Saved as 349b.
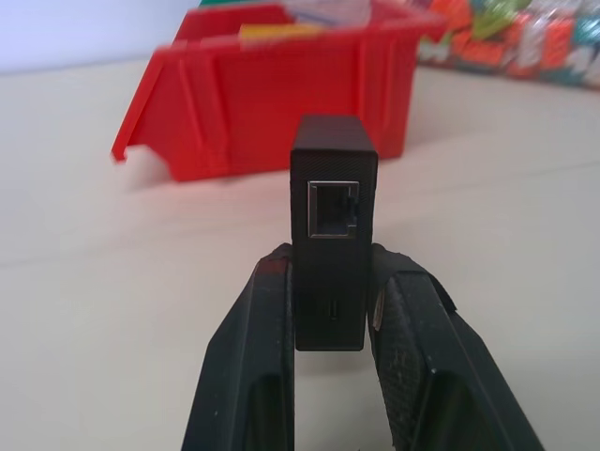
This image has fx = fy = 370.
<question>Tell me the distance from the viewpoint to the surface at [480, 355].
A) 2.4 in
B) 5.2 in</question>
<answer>A</answer>
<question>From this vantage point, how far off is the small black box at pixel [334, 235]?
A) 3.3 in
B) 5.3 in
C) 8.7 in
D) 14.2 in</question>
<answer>A</answer>
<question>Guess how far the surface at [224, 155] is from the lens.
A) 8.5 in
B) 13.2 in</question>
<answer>A</answer>
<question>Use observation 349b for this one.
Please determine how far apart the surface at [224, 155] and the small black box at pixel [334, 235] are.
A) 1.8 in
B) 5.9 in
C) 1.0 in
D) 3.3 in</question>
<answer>B</answer>
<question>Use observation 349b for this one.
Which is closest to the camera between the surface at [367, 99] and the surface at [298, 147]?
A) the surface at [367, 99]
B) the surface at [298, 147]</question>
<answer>B</answer>
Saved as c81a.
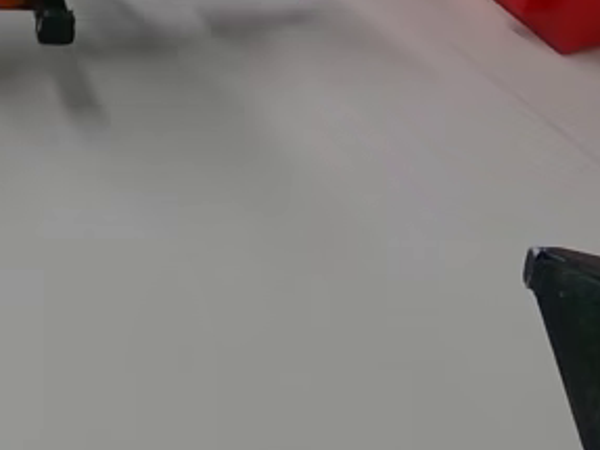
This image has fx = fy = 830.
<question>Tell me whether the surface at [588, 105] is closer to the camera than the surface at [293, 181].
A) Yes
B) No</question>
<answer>B</answer>
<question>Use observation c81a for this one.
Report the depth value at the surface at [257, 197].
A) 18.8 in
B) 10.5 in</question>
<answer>B</answer>
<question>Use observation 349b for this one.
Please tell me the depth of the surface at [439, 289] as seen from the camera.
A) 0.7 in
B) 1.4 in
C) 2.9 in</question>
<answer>C</answer>
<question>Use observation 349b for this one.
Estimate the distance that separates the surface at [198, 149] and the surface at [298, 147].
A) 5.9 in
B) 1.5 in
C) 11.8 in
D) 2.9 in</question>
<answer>A</answer>
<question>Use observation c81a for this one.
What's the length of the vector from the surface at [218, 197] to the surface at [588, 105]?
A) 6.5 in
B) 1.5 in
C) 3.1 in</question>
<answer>A</answer>
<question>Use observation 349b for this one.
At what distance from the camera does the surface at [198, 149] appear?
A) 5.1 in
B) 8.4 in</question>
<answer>B</answer>
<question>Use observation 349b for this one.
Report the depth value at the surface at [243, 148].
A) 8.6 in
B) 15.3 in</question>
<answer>A</answer>
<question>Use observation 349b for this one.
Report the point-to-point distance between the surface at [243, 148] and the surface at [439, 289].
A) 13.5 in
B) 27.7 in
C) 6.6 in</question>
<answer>C</answer>
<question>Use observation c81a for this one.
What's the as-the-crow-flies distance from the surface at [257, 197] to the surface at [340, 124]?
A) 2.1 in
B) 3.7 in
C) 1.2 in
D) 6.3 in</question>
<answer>A</answer>
